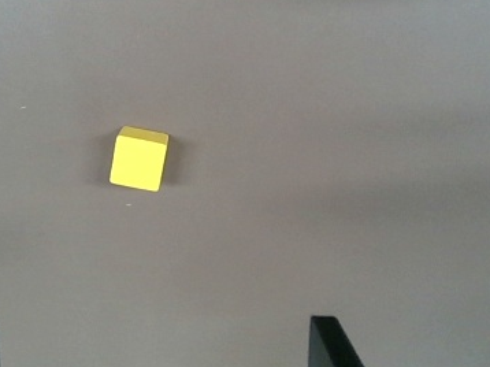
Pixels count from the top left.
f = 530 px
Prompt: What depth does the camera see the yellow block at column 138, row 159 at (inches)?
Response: 20.5

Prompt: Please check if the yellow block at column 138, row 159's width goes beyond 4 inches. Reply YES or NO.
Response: NO.

